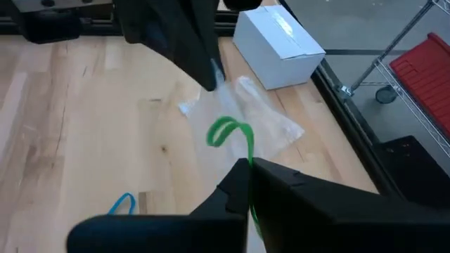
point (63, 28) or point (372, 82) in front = point (63, 28)
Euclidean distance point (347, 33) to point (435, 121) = 142.8cm
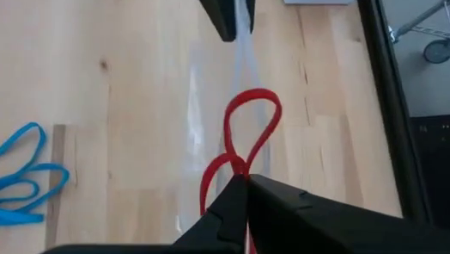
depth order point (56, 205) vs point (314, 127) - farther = point (314, 127)
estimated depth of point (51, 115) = 23.1cm
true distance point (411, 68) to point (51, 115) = 169.5cm
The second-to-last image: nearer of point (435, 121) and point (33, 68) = point (33, 68)
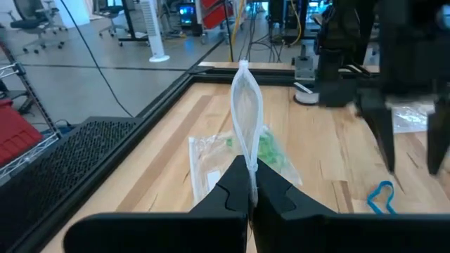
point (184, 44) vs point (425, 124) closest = point (425, 124)
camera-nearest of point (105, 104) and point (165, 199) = point (165, 199)
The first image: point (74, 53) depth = 40.8cm
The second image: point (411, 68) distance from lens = 147.4cm
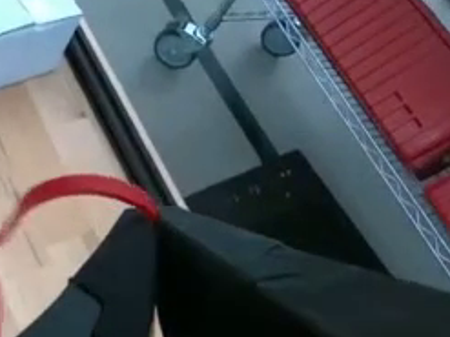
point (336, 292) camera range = 6.5cm
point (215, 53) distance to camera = 181.9cm
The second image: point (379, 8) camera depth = 37.5cm
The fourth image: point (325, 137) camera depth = 187.1cm
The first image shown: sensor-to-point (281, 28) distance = 43.2cm
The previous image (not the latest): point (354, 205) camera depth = 29.2cm
